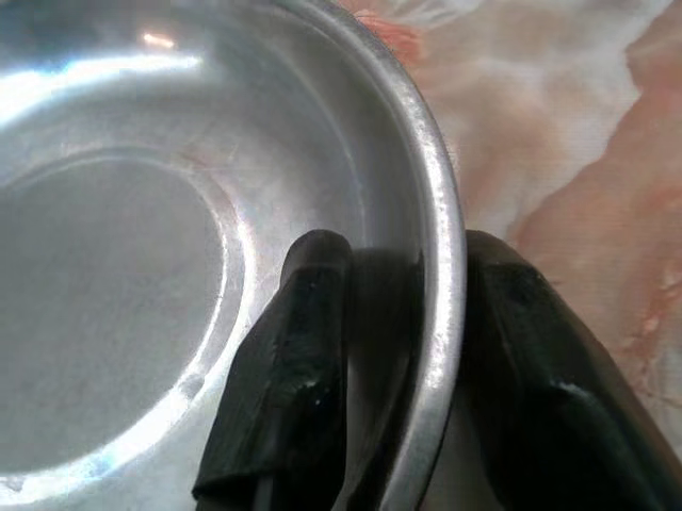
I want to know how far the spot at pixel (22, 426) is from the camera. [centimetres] 10.0 centimetres
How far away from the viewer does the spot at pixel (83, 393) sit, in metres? 0.104 metres
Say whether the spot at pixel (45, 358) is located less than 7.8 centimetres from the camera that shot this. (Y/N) N
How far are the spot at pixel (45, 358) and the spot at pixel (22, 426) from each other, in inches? 0.6 inches
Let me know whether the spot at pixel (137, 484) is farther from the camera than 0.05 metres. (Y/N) Y
